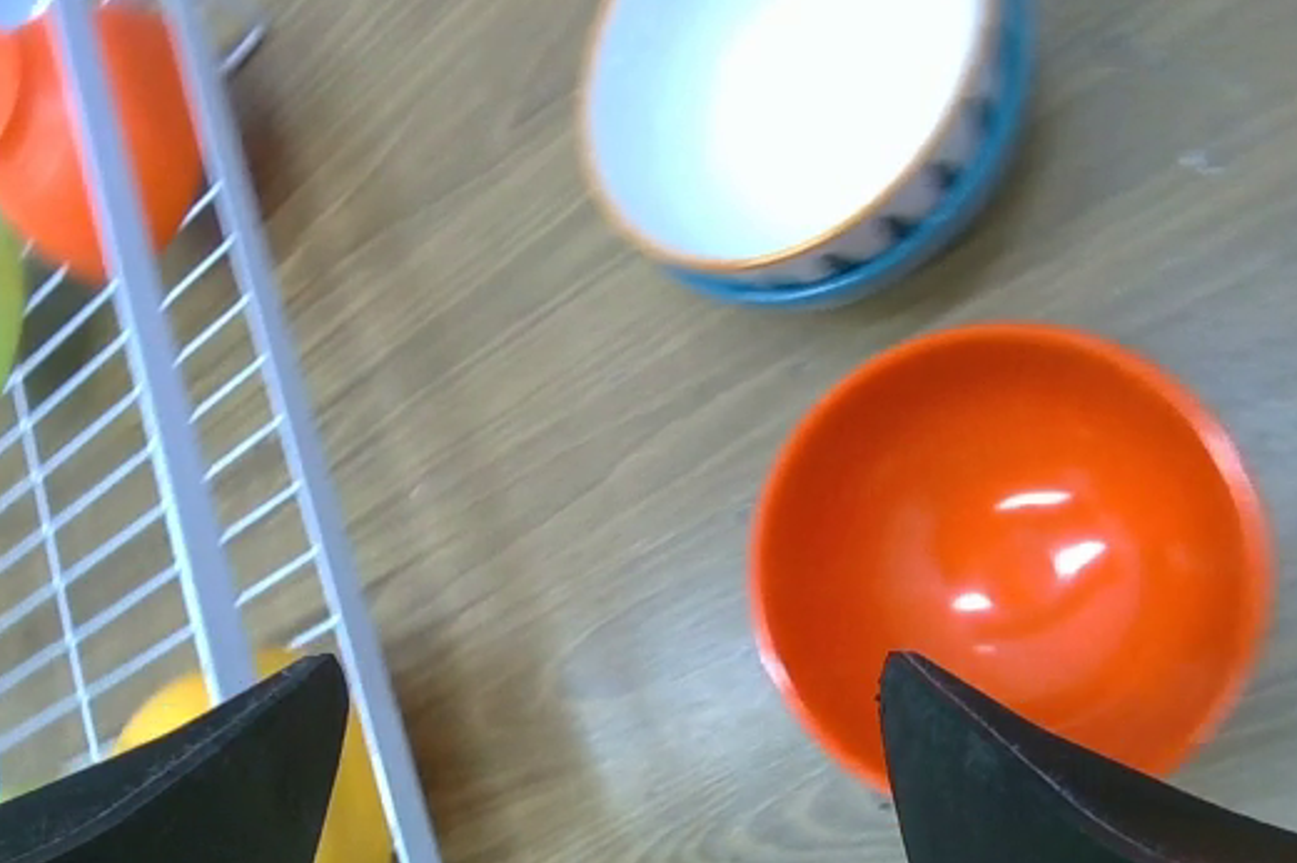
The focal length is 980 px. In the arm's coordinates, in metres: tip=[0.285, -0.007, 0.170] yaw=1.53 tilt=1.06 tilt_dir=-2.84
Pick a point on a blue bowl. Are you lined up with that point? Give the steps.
Blue bowl: pixel (966, 200)
Where the gripper would land if lowered vertically: (865, 660)
Gap right in the image ≈ 0.031 m
Gap up in the image ≈ 0.111 m
Image right, in the arm's axes = (cos(yaw), sin(yaw)) = (cos(1.53), sin(1.53)) = (0.041, 0.999)
Image up, in the arm's axes = (-sin(yaw), cos(yaw)) = (-0.999, 0.041)
Move = gap right × image right + gap up × image up = 0.031 × (0.041, 0.999) + 0.111 × (-0.999, 0.041) = (-0.110, 0.036) m
Goal = tip + move = (0.285, -0.007) + (-0.110, 0.036) = (0.175, 0.029) m
Distance to move = √((-0.110)² + 0.036²) = 0.116 m
Lined up (within 0.02 m)? 0.116 ≥ 0.02, so no
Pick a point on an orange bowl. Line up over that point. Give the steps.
Orange bowl: pixel (1008, 505)
Where the gripper would land if lowered vertically: (865, 660)
Gap right in the image ≈ 0.032 m
Gap up in the image ≈ 0.039 m
Image right, in the arm's axes = (cos(yaw), sin(yaw)) = (cos(1.53), sin(1.53)) = (0.041, 0.999)
Image up, in the arm's axes = (-sin(yaw), cos(yaw)) = (-0.999, 0.041)
Move = gap right × image right + gap up × image up = 0.032 × (0.041, 0.999) + 0.039 × (-0.999, 0.041) = (-0.038, 0.034) m
Goal = tip + move = (0.285, -0.007) + (-0.038, 0.034) = (0.247, 0.027) m
Distance to move = √((-0.038)² + 0.034²) = 0.051 m
Lined up already (within 0.02 m)? 0.051 ≥ 0.02, so no
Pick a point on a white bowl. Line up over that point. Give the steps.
White bowl: pixel (786, 96)
Where the gripper would land if lowered vertically: (865, 660)
Gap right in the image ≈ -0.007 m
Gap up in the image ≈ 0.142 m
Image right, in the arm's axes = (cos(yaw), sin(yaw)) = (cos(1.53), sin(1.53)) = (0.041, 0.999)
Image up, in the arm's axes = (-sin(yaw), cos(yaw)) = (-0.999, 0.041)
Move = gap right × image right + gap up × image up = -0.007 × (0.041, 0.999) + 0.142 × (-0.999, 0.041) = (-0.142, -0.001) m
Goal = tip + move = (0.285, -0.007) + (-0.142, -0.001) = (0.143, -0.008) m
Distance to move = √((-0.142)² + (-0.001)²) = 0.142 m
Lined up already (within 0.02 m)? 0.142 ≥ 0.02, so no
